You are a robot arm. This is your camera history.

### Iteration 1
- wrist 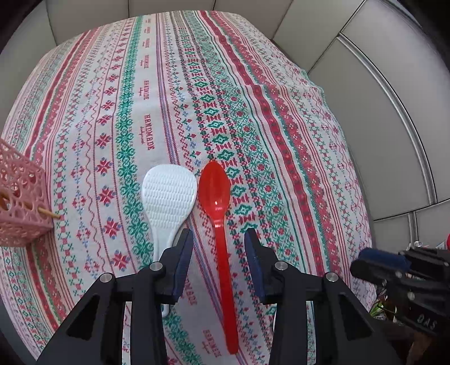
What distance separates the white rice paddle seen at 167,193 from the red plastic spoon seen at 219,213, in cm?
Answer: ~4.5 cm.
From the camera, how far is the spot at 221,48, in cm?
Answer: ~22.2 cm.
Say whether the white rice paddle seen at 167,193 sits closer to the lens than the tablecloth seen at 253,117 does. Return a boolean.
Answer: True

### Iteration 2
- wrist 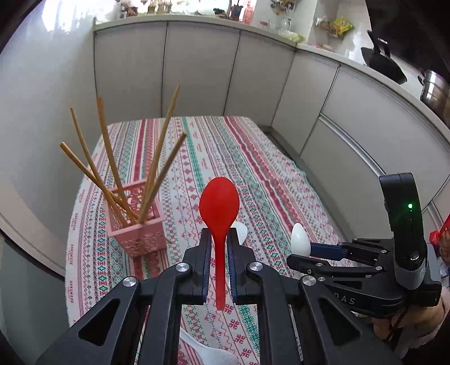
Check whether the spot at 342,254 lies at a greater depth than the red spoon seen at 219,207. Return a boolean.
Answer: True
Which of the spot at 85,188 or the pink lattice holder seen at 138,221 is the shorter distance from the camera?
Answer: The pink lattice holder seen at 138,221.
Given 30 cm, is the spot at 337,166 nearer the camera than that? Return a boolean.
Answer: False
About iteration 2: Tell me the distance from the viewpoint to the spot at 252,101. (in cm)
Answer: ~105.2 cm.
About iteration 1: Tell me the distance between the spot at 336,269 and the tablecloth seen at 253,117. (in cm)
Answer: ~21.1 cm.
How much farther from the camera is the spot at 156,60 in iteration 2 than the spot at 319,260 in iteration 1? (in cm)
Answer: 52.9 cm.
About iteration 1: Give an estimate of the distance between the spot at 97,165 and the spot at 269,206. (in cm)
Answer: ~17.0 cm.
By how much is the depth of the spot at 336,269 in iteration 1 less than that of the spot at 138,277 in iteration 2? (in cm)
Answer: 7.1 cm.
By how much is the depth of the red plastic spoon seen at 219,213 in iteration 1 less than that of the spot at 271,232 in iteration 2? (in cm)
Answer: 19.3 cm.
